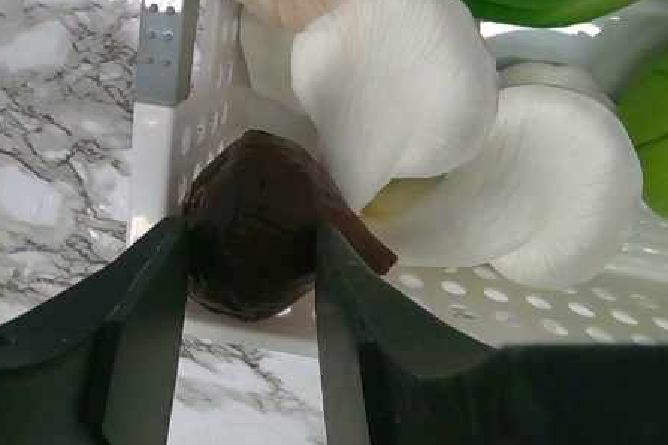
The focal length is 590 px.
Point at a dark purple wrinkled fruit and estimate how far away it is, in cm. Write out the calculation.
Location: (257, 205)
Edges: (196, 300), (335, 186)
Size in pixels = sqrt((335 - 196)^2 + (300 - 186)^2) = 180 px
Physical size ≈ 4.8 cm
Distance = focal length * physical size / size in pixels = 590 * 4.8 / 180 = 15.7 cm
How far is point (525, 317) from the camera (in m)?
0.19
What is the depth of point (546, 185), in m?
0.17
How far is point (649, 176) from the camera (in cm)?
18.5
